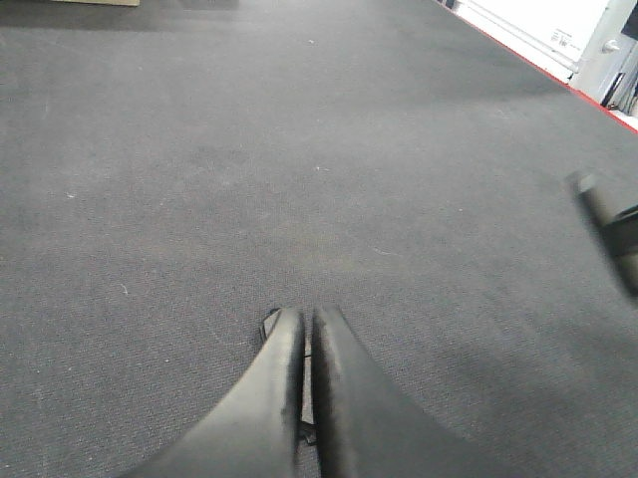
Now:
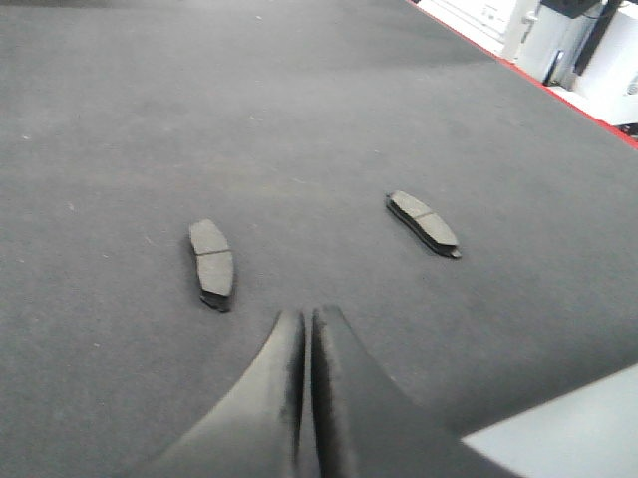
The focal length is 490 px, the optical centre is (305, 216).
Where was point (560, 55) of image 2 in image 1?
[620, 77]
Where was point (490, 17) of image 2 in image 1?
[562, 43]
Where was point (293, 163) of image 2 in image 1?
[370, 227]
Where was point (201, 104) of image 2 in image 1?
[261, 149]
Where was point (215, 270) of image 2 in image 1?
hidden
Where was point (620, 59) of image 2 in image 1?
out of view
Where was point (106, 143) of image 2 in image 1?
[160, 203]
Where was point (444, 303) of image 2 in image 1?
[571, 426]
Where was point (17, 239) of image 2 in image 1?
[64, 338]
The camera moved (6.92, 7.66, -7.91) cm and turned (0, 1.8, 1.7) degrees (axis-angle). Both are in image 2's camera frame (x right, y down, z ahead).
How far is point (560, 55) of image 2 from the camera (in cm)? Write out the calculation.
In image 1: (620, 77)
Lens distortion: small
Corrected for the turn = (620, 77) rotated by (0, -1.8, -1.7) degrees = (595, 71)
Disparity in x = 595 - 560 = 35 px
Pixels from centre = 595 - 305 = 290 px
Depth = (focal length × move right - pixels from centre × move ahead) / disparity = (490 × 6.92 - 290 × (-7.91)) / 35 = (3390.8 - (-2293.9)) / 35 = 5684.7 / 35 = 162.4 cm
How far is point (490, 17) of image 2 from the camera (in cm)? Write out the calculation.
In image 1: (562, 43)
Lens distortion: small
Corrected for the turn = (562, 43) rotated by (0, -1.8, -1.7) degrees = (538, 38)
Disparity in x = 538 - 490 = 48 px
Pixels from centre = 538 - 305 = 233 px
Depth = (focal length × move right - pixels from centre × move ahead) / disparity = (490 × 6.92 - 233 × (-7.91)) / 48 = (3390.8 - (-1843.03)) / 48 = 5233.83 / 48 = 109.0 cm
